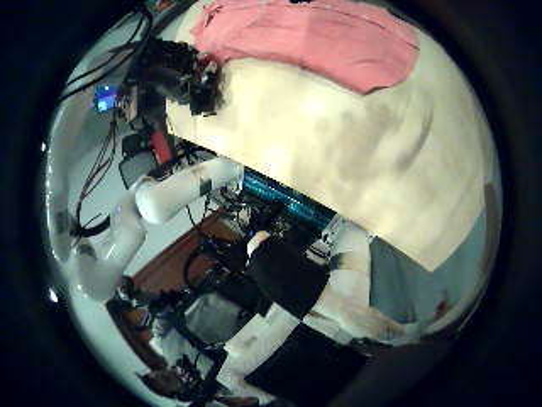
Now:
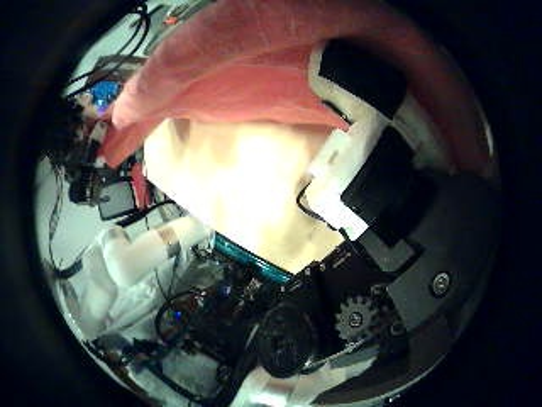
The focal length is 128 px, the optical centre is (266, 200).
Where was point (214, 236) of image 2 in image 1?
[242, 176]
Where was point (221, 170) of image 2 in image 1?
[249, 105]
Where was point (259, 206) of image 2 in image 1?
[289, 133]
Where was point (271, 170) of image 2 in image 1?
[299, 98]
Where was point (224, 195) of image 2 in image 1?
[253, 128]
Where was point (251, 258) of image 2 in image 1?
[278, 194]
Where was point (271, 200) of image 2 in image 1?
[300, 126]
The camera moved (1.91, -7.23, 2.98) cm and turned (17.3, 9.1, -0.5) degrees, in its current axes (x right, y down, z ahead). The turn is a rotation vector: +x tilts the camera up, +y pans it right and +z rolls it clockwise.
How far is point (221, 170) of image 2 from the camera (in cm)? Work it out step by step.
In image 1: (249, 105)
Lens distortion: too large to triangulate
Estimated depth ≈ 27.4 cm
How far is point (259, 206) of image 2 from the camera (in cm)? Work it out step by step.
In image 1: (289, 133)
Lens distortion: too large to triangulate
Estimated depth ≈ 25.7 cm
